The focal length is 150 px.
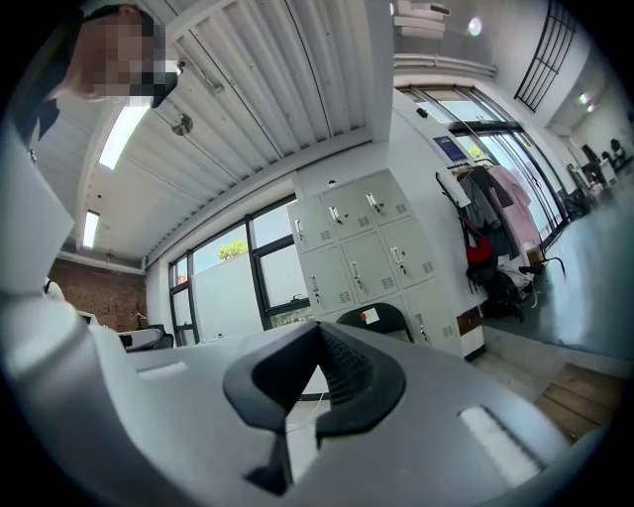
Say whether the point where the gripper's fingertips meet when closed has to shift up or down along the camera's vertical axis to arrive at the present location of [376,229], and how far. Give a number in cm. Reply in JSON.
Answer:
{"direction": "up", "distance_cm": 19.0}

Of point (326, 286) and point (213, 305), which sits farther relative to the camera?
point (213, 305)

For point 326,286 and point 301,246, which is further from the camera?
point 301,246

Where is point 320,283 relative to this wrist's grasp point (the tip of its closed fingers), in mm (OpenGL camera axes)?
(2, -178, -883)

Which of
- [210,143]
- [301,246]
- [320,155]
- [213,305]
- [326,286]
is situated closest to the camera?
[326,286]

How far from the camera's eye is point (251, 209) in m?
2.167

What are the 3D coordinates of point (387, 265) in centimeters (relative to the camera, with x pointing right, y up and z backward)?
(42.9, -10.7, -91.6)

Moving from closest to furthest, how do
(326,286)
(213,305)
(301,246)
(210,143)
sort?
(326,286)
(301,246)
(210,143)
(213,305)

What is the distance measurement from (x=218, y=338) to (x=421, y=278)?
268.7 cm

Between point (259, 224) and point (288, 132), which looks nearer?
point (288, 132)

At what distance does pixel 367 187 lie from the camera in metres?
1.078

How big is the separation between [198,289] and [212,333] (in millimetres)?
831

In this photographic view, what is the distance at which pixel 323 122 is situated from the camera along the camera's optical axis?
1.503 metres

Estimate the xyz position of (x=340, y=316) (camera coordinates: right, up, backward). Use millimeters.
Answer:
(122, -431, -909)

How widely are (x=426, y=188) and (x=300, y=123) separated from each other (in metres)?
1.620

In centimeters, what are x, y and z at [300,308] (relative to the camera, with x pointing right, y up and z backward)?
(-25.1, -72.3, -174.7)

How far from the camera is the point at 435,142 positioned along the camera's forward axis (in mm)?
1475

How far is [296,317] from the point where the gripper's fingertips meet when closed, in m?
1.839

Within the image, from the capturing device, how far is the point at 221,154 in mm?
1460

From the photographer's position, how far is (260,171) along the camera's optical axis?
1.903 m

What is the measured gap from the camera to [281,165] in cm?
182.4

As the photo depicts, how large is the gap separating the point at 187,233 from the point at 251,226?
136.3 centimetres

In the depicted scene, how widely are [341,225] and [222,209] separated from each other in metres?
2.031

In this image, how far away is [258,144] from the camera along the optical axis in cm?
152.8

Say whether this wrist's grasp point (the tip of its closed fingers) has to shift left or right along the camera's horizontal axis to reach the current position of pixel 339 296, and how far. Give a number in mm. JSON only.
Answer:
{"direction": "right", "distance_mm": 124}

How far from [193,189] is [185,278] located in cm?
186.5

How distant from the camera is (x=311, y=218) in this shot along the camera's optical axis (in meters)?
1.122
